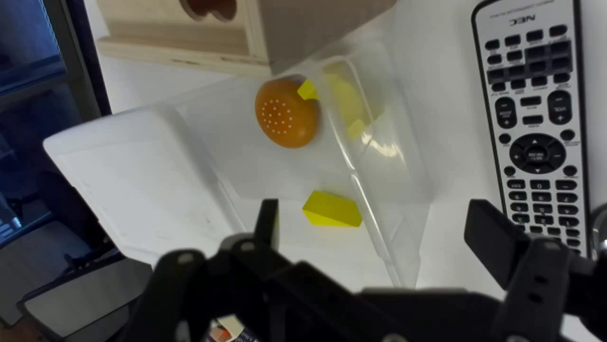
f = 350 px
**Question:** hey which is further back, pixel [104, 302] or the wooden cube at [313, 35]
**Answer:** Pixel [104, 302]

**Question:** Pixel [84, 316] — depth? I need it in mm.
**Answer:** 1193 mm

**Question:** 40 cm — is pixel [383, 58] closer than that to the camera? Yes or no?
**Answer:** Yes

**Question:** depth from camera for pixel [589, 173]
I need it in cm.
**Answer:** 23.0 cm

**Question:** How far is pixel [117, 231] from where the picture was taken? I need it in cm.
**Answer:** 51.0 cm

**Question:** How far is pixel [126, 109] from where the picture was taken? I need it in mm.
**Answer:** 538 mm

